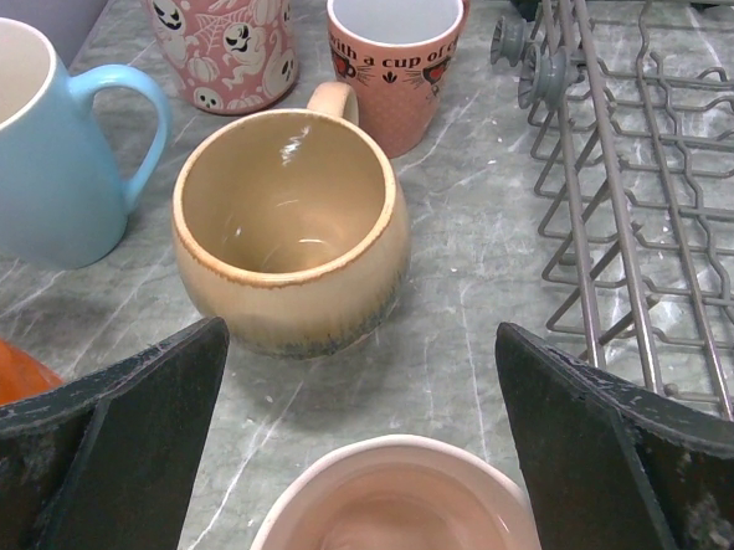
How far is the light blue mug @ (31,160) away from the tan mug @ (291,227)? 11.6cm
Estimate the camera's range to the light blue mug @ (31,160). 19.6cm
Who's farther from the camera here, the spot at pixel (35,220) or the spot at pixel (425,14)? the spot at pixel (425,14)
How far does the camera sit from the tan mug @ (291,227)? 25.5cm
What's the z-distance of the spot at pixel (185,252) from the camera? 17.5cm
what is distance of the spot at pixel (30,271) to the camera 26.7cm
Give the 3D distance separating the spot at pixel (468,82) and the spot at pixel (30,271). 30.2cm
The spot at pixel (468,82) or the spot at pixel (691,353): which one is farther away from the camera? the spot at pixel (468,82)
